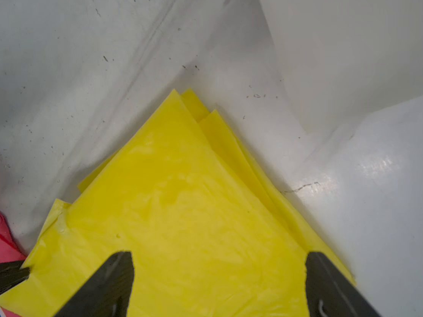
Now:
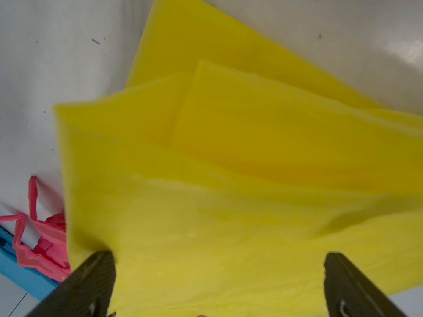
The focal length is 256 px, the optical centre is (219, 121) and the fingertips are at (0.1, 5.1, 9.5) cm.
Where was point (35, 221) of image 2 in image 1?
out of view
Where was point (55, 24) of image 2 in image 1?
[82, 34]
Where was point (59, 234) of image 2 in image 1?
out of view
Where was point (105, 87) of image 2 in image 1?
[93, 90]
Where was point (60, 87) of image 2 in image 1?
[54, 74]
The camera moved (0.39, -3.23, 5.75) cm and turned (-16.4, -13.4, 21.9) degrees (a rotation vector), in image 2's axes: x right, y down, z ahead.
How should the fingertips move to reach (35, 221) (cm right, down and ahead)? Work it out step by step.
Match in image 1: out of view, so can't triangulate
Estimated depth ~ 25.8 cm
Right of the camera ~ -18.6 cm
Down from the camera ~ 9.4 cm
Offset = (right, down, depth) - fingertips = (-18.6, 9.4, 25.8) - (0.1, 5.1, 9.5) = (-18.7, 4.3, 16.3) cm
Is that point where the fingertips would close? no
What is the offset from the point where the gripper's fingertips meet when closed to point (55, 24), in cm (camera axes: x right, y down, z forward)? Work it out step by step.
Match in image 1: (82, 34)
Lens distortion: small
Without the rotation = (82, 34) rotated by (16.4, 13.4, -21.9) degrees = (105, 8)
Disparity in x = 105 - 55 = 50 px
Pixels from centre = 105 - 219 = -114 px
Depth = (focal length * move right - pixels from centre * move ahead) / disparity = (256 * 0.39 - (-114) * 5.75) / 50 = (99.84 - (-655.5)) / 50 = 755.34 / 50 = 15.1 cm
Right of the camera ~ -9.7 cm
Down from the camera ~ -5.4 cm
Offset = (right, down, depth) - fingertips = (-9.7, -5.4, 15.1) - (0.1, 5.1, 9.5) = (-9.8, -10.5, 5.6) cm
Is that point where the fingertips would close? no
